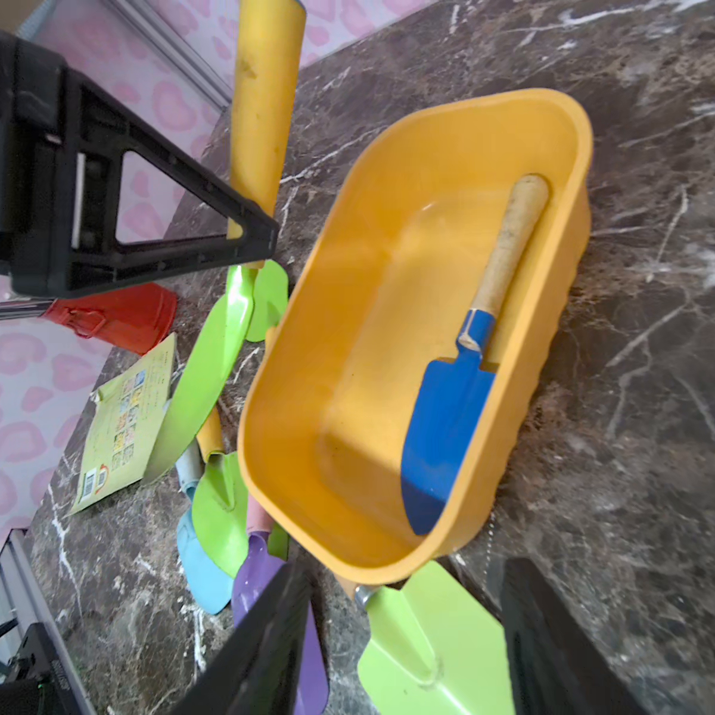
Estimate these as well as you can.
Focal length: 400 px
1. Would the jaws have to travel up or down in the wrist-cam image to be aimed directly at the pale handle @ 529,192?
Go up to aim at the pale handle @ 529,192.
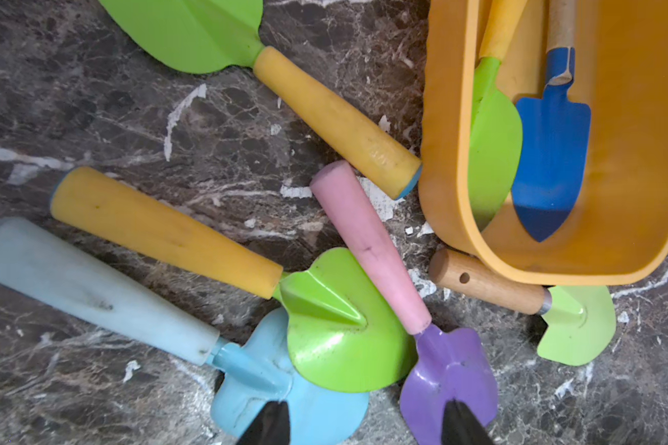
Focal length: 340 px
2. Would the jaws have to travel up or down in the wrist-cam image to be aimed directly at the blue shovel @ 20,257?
Go up to aim at the blue shovel @ 20,257.
